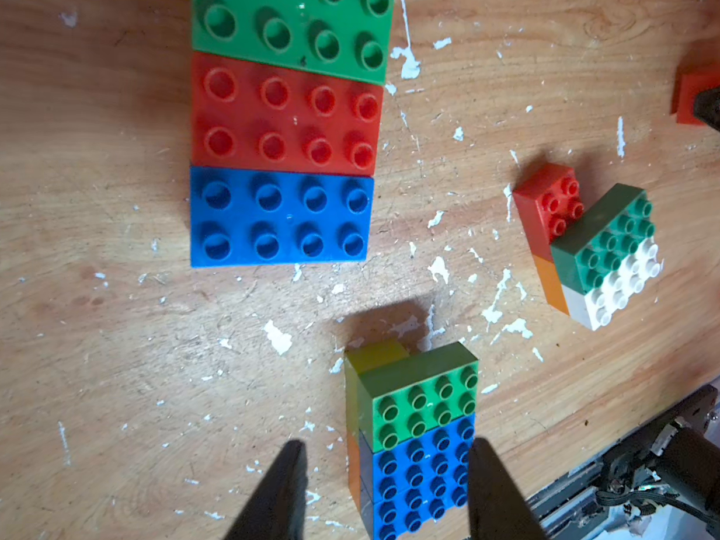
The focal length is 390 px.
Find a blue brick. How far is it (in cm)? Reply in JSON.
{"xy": [261, 215], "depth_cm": 13.6}
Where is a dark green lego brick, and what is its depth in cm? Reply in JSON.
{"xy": [292, 11], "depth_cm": 12.3}
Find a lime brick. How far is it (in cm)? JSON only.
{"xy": [413, 396], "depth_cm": 19.3}
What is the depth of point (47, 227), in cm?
14.2
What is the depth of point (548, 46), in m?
0.222
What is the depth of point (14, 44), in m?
0.125
